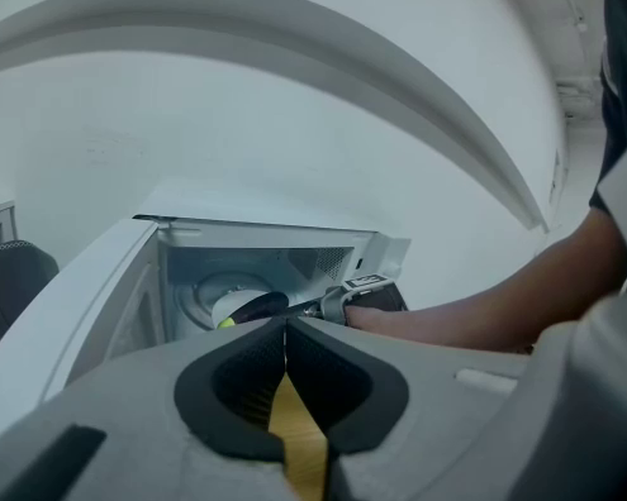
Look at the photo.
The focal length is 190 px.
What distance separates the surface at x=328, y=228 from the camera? 26.7 centimeters, roughly.
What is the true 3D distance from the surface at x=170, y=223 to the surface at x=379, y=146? They're about 67.6 centimeters apart.
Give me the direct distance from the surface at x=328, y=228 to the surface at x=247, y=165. I'd say 37.1 centimeters.
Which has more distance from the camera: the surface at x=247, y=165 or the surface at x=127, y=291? The surface at x=247, y=165, I'd say.
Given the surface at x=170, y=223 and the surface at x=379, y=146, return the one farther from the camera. Probably the surface at x=379, y=146.
